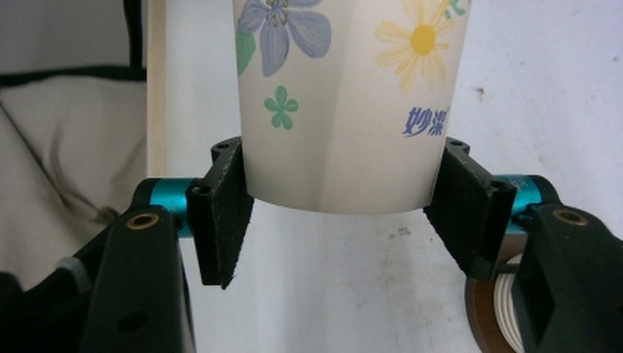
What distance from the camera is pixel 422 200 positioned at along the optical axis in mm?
82

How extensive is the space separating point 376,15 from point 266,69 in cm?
2.5

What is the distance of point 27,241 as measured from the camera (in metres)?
0.28

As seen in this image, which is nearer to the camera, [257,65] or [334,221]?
[257,65]

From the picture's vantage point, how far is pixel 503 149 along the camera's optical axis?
0.26m

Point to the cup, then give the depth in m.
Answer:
(351, 103), 0.064 m

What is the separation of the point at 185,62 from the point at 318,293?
0.657 ft

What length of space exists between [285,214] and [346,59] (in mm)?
171

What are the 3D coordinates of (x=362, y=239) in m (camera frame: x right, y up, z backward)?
(0.036, -0.043, -0.224)

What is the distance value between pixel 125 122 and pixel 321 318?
0.975 ft

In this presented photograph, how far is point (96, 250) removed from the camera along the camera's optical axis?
0.221ft

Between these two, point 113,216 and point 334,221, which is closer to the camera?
point 334,221

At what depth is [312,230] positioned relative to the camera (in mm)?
222

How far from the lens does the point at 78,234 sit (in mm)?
305

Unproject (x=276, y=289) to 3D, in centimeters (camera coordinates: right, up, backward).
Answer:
(-2.2, -7.3, -20.8)

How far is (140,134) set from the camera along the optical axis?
35.1cm

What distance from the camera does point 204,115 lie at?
0.782 ft

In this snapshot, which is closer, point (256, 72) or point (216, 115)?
point (256, 72)
